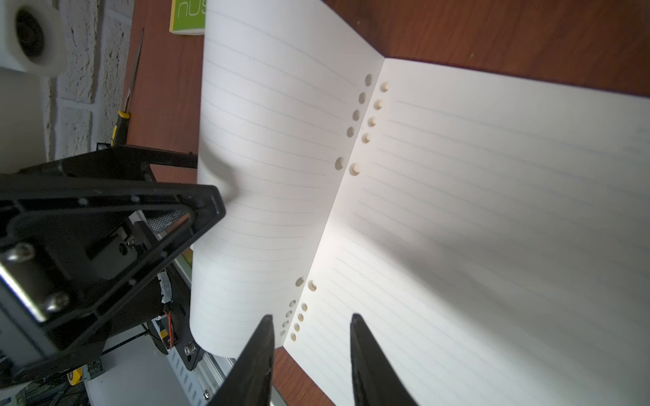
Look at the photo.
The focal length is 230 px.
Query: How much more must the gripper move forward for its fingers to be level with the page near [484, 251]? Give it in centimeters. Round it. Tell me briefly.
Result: About 3 cm.
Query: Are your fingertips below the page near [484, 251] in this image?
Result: Yes.
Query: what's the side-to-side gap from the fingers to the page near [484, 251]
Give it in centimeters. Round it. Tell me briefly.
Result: Maybe 8 cm right.
